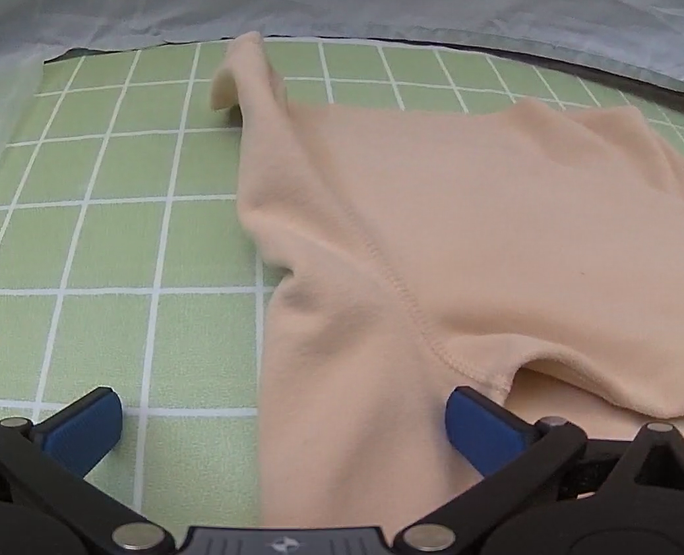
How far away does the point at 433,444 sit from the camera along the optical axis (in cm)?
13.6

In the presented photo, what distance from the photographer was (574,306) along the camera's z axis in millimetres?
176

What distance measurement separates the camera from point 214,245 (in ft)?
0.603

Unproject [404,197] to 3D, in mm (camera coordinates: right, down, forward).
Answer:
(27, -34, 208)

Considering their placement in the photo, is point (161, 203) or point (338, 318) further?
point (161, 203)

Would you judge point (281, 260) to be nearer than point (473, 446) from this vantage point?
No

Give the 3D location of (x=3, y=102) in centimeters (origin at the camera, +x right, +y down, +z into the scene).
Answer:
(-19.4, -10.4, 22.4)

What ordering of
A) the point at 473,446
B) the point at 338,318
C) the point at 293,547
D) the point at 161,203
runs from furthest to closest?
the point at 161,203
the point at 338,318
the point at 473,446
the point at 293,547

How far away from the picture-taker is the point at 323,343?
0.468 ft

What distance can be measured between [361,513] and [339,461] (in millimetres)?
16

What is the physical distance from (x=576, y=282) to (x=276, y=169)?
12.7 cm

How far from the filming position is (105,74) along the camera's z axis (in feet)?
0.809

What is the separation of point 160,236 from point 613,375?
0.589 ft

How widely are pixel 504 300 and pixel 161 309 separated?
0.404 feet

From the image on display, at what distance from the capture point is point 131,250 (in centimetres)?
17.8

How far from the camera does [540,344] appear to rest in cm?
14.8

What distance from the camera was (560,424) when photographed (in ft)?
0.312

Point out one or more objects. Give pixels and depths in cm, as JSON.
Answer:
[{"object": "peach shirt", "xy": [483, 227], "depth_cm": 20.4}, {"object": "green grid mat", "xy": [100, 227], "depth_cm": 18.2}]
